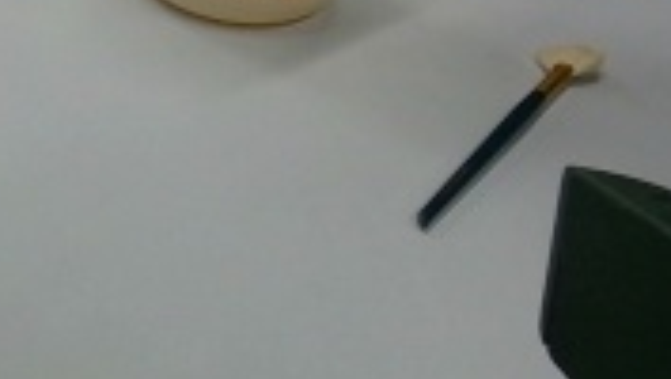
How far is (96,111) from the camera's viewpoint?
0.989ft

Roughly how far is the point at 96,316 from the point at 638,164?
8.99 inches

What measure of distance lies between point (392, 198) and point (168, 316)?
0.329 feet

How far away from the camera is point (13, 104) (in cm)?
29.4

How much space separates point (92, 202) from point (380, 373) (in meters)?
0.10

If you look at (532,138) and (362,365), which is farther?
(532,138)

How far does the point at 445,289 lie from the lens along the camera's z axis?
0.27 m

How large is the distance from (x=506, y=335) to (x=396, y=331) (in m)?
0.03

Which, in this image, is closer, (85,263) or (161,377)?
(161,377)

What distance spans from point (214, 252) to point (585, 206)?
0.546 ft

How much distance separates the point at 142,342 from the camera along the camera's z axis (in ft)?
0.73

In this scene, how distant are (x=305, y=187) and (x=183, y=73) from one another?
0.08 metres

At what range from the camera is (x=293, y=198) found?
287 mm

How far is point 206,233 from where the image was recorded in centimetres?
26.3

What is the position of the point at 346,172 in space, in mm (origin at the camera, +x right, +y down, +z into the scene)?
(3, -6, 306)

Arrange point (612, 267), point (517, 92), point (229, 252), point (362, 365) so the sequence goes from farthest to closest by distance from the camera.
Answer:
point (517, 92) → point (229, 252) → point (362, 365) → point (612, 267)

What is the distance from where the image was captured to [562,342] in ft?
0.38

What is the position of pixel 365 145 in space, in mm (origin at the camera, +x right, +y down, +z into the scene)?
(10, -17, 322)

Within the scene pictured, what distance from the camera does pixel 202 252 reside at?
255mm

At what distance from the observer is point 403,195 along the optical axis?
30.3 cm

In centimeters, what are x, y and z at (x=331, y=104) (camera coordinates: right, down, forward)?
(-0.3, -3.5, 34.1)

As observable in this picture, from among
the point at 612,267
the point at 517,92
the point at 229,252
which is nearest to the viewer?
the point at 612,267
